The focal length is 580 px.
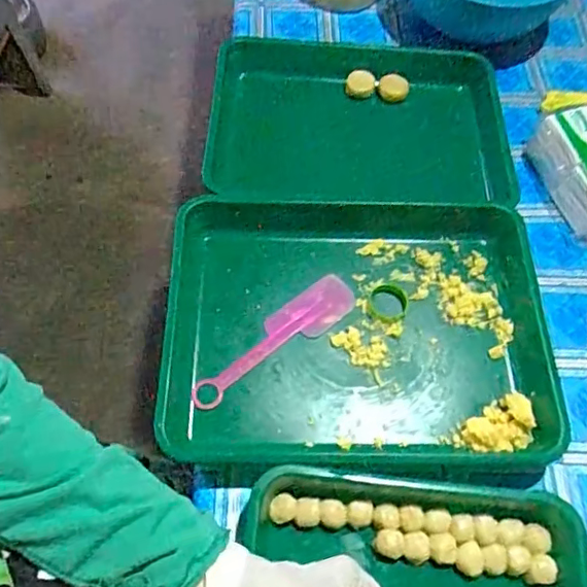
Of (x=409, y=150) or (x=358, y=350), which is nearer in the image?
(x=358, y=350)

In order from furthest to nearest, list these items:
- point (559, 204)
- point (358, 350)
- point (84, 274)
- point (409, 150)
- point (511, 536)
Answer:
point (84, 274)
point (409, 150)
point (559, 204)
point (358, 350)
point (511, 536)

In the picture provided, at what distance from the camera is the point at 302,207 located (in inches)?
24.42

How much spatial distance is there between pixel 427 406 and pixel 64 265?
1136 mm

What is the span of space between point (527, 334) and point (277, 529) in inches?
11.77

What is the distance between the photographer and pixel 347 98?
78.0 centimetres

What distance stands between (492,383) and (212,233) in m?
0.322

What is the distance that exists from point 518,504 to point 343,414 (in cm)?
16.5

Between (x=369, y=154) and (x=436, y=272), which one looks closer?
(x=436, y=272)

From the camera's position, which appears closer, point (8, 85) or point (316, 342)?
point (316, 342)

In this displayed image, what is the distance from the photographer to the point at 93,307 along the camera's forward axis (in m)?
1.453

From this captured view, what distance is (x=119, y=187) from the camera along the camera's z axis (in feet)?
5.100

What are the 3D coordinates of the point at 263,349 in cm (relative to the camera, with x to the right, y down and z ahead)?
(-3.0, 5.5, 56.5)

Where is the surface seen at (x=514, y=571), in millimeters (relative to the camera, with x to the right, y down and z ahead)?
(182, 228, 475)

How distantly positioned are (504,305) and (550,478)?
0.556 feet

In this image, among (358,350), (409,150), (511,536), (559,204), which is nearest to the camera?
(511,536)

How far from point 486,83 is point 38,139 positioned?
3.899ft

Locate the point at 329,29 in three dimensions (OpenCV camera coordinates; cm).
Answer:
(5.1, -38.2, 83.4)

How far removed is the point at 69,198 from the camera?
4.814 feet

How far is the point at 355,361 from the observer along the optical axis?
561mm

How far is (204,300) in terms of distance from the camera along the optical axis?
23.28 inches

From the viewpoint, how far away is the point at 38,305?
4.610 feet

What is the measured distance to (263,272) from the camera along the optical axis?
60.1 centimetres
